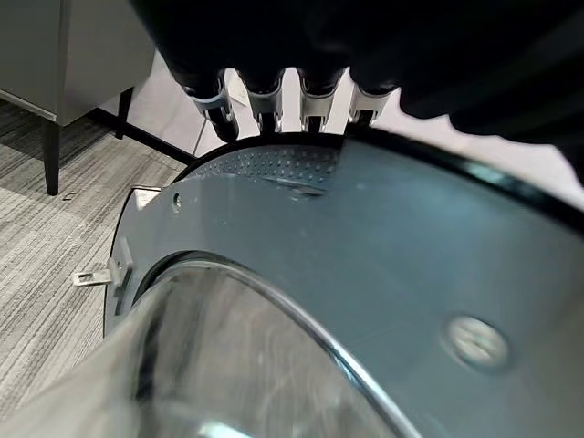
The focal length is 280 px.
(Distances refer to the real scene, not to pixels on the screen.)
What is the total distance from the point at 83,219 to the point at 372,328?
86.9 cm

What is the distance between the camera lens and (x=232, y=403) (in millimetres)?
126

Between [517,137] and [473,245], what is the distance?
2.6 cm

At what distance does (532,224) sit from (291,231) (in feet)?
0.212

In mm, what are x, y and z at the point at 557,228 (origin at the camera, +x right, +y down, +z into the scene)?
(57, -1, 63)

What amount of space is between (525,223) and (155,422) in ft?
0.547

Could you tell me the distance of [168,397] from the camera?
5.22 inches

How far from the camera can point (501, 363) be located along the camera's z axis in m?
0.064

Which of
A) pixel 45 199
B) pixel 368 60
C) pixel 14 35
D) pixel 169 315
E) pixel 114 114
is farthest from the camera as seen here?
pixel 114 114

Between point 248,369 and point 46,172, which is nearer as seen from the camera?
point 248,369

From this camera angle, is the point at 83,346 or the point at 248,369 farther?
the point at 83,346

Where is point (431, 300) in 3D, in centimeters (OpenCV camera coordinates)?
(3.5, 1.7, 7.5)

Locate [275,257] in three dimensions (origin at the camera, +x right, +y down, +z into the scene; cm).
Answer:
(-0.8, 0.8, 9.9)

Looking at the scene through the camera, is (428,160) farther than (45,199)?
No

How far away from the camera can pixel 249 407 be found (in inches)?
4.57

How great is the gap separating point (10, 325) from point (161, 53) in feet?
2.276

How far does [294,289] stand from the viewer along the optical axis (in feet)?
0.307

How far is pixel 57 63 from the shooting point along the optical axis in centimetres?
52.3

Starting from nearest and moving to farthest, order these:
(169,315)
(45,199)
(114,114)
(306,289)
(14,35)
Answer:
(306,289), (169,315), (14,35), (45,199), (114,114)

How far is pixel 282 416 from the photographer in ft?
0.329

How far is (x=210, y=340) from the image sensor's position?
0.408ft

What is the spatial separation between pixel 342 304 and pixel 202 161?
0.099 m

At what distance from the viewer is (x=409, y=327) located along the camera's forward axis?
77 mm
